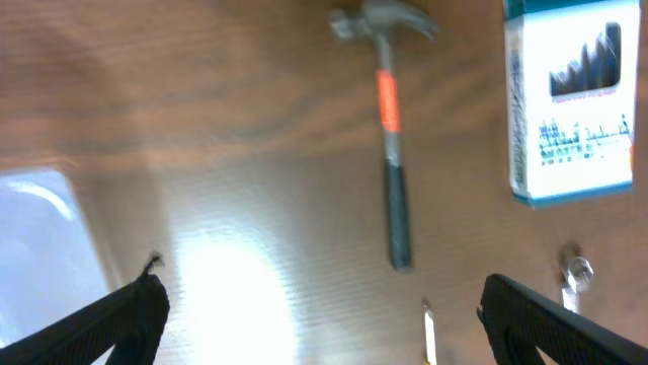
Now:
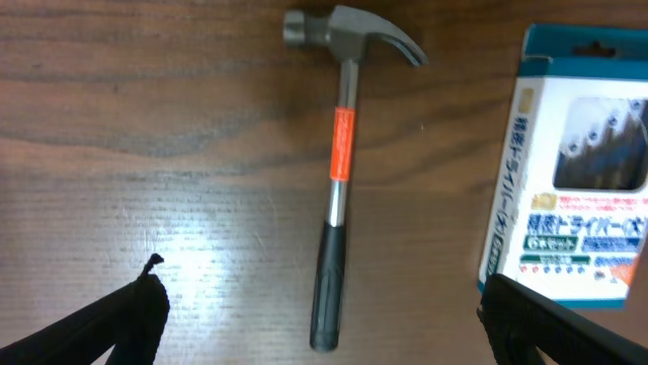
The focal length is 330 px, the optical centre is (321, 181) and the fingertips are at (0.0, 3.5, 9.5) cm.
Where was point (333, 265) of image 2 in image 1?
[399, 196]
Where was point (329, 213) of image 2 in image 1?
[388, 158]
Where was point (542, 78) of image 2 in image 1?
[522, 16]
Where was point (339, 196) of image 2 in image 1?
[395, 144]
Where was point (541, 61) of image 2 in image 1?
[519, 4]
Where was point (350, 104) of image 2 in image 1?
[392, 75]
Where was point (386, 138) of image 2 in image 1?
[418, 95]
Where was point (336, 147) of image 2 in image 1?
[387, 107]
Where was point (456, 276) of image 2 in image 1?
[492, 188]
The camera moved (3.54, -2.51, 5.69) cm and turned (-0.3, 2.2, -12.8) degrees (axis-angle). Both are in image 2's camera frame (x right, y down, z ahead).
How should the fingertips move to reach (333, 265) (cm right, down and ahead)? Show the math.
In image 1: (399, 196)
Lens distortion: small
Corrected for the turn = (399, 196) rotated by (0.3, -2.2, 12.8) degrees = (381, 210)
Parallax in y = 210 - 265 = -55 px
Pixels from centre = 210 - 181 = 29 px
Depth = (focal length * move down - pixels from centre * move ahead) / parallax = (330 * (-2.51) - 29 * 5.69) / (-55) = (-828.3 - 165.01) / (-55) = -993.31 / (-55) = 18.1 cm
Right of the camera = (x - centre x) * depth / focal length = (333 - 321) * 18.1 / 330 = 0.7 cm
Down from the camera = (y - centre y) * depth / focal length = (265 - 181) * 18.1 / 330 = 4.6 cm
Offset = (right, down, depth) - fingertips = (0.7, 4.6, 18.1) - (0.0, 3.5, 9.5) = (0.7, 1.1, 8.6) cm
Between the fingers? no
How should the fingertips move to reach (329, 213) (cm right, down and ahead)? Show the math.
In image 1: (388, 158)
Lens distortion: small
Corrected for the turn = (388, 158) rotated by (0.3, -2.2, 12.8) degrees = (379, 170)
Parallax in x = 379 - 329 = 50 px
Pixels from centre = 379 - 321 = 58 px
Depth = (focal length * move right - pixels from centre * move ahead) / parallax = (330 * 3.54 - 58 * 5.69) / 50 = (1168.2 - 330.02) / 50 = 838.18 / 50 = 16.8 cm
Right of the camera = (x - centre x) * depth / focal length = (329 - 321) * 16.8 / 330 = 0.4 cm
Down from the camera = (y - centre y) * depth / focal length = (213 - 181) * 16.8 / 330 = 1.6 cm
Offset = (right, down, depth) - fingertips = (0.4, 1.6, 16.8) - (0.0, 3.5, 9.5) = (0.4, -1.9, 7.3) cm
Between the fingers? no
